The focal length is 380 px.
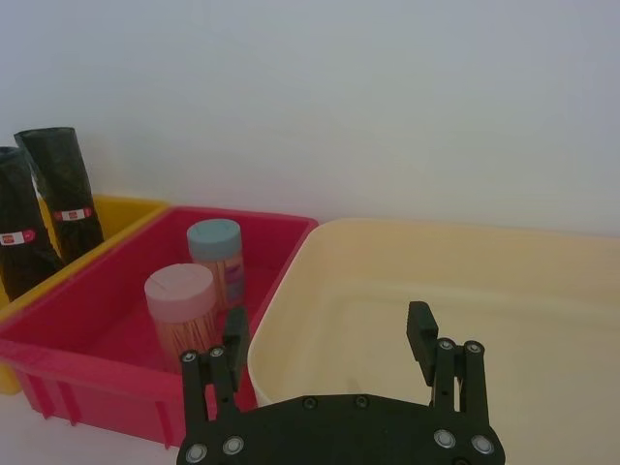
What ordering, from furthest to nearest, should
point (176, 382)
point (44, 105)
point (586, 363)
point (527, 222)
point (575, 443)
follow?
point (44, 105)
point (527, 222)
point (586, 363)
point (575, 443)
point (176, 382)

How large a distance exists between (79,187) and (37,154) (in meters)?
0.048

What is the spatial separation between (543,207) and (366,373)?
0.720ft

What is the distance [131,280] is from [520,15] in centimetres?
40.4

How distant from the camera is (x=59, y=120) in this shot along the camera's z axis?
45.4cm

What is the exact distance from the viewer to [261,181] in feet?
1.369

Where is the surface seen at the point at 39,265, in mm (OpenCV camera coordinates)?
(-236, 29, 326)

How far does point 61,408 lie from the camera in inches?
10.13

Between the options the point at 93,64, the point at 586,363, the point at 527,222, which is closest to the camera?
the point at 586,363

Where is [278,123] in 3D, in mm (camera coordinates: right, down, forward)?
(-33, -110, 382)

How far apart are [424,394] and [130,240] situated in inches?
11.62

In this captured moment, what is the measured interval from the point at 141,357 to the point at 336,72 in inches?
11.91

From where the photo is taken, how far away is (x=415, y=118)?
342mm

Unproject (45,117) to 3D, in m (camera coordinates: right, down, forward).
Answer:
(-0.323, -0.139, 0.457)

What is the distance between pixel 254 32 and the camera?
0.350 meters

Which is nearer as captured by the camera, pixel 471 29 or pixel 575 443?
pixel 575 443

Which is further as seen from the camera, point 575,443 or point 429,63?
point 429,63

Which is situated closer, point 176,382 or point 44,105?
point 176,382

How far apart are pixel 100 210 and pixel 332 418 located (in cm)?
44.6

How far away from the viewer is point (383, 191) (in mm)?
381

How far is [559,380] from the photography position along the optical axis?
0.934 ft

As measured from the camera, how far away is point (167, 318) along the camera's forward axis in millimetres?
266

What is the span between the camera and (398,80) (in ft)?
1.090
